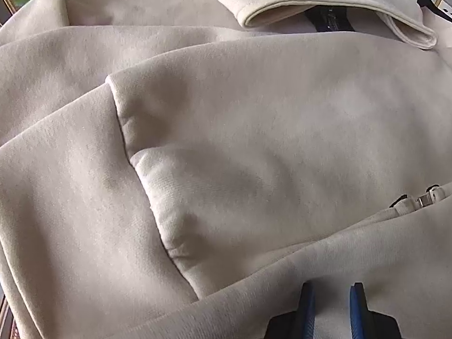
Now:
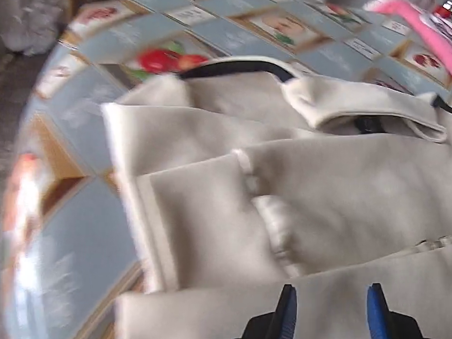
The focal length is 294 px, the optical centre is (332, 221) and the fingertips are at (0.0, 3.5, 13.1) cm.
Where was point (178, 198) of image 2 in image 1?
[26, 182]
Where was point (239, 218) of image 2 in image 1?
[107, 198]
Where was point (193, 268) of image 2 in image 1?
[56, 298]
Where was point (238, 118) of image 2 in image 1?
[131, 26]
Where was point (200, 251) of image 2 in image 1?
[60, 267]
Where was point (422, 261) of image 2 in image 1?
[403, 229]
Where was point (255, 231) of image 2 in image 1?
[133, 218]
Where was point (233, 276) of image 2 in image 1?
[109, 300]
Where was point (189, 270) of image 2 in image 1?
[54, 301]
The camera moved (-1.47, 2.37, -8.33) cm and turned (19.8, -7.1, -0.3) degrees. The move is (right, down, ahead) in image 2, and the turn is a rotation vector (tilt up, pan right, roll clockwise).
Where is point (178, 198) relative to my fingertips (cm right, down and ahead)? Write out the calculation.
Match in image 1: (26, 182)
Lens distortion: too large to triangulate
Depth ≈ 16.1 cm
Right of the camera ≈ -9.3 cm
Down from the camera ≈ -1.4 cm
Offset = (right, down, depth) - fingertips = (-9.3, -1.4, 16.1) - (0.0, 3.5, 13.1) = (-9.3, -4.9, 3.0) cm
Is that point where the fingertips would close? no
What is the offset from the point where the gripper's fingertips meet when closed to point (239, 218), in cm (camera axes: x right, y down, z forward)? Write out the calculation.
Match in image 1: (107, 198)
Lens distortion: too large to triangulate
Depth ≈ 17.5 cm
Right of the camera ≈ -5.8 cm
Down from the camera ≈ -0.2 cm
Offset = (right, down, depth) - fingertips = (-5.8, -0.2, 17.5) - (0.0, 3.5, 13.1) = (-5.8, -3.7, 4.4) cm
Is that point where the fingertips would close? no
